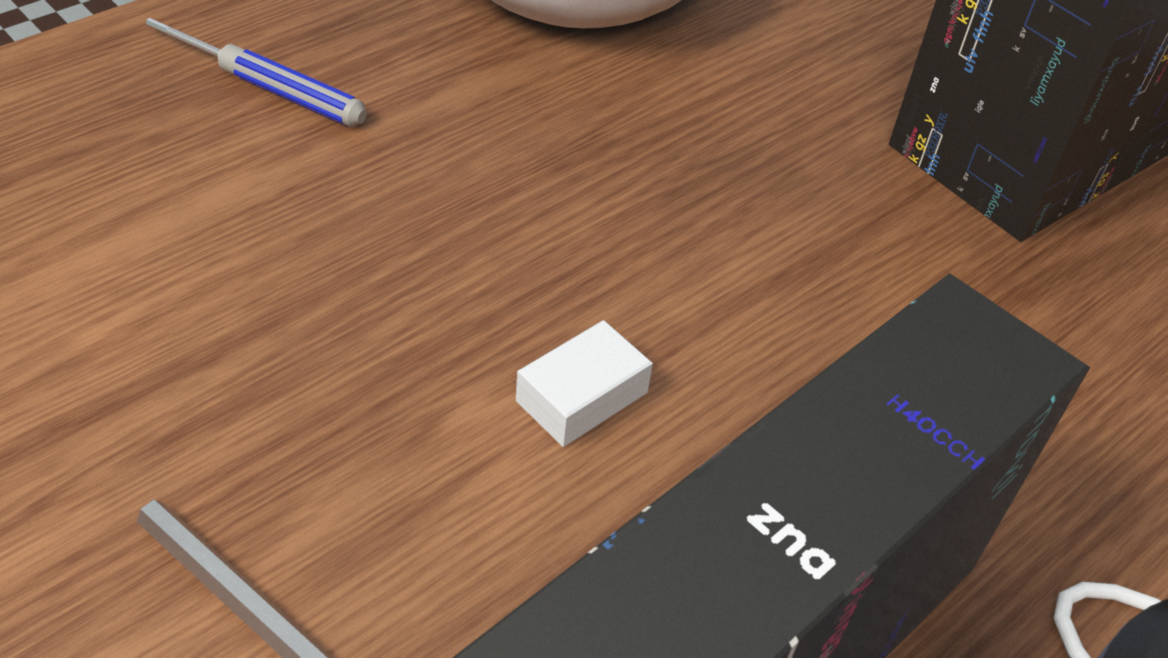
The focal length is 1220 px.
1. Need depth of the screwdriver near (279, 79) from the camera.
437 mm.
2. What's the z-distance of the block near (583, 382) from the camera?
345 mm.
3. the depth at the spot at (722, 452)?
243 mm.
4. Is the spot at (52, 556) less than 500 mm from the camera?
Yes.
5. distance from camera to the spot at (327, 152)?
427 mm.
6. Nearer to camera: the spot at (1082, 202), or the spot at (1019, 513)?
The spot at (1019, 513).
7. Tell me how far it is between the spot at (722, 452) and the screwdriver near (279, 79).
263 mm.
